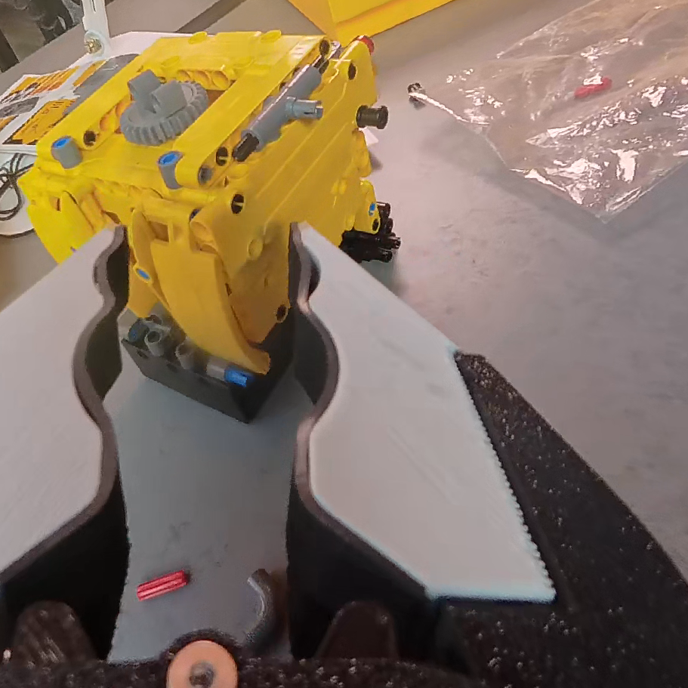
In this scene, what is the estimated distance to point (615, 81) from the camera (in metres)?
0.309

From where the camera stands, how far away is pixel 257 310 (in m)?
0.186

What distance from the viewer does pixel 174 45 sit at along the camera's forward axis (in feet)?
0.663

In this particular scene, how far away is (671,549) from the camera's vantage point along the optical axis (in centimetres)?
18.5

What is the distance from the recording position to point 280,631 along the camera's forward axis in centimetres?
18.2

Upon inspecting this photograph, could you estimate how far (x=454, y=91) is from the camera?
0.319 m

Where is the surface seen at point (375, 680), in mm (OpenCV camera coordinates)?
(2, 28, 56)

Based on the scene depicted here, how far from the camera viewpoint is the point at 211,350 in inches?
7.57

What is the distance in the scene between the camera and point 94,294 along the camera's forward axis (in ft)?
0.331

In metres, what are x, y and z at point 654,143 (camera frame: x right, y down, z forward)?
(0.123, -0.086, 0.280)

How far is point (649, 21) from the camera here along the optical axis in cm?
33.5
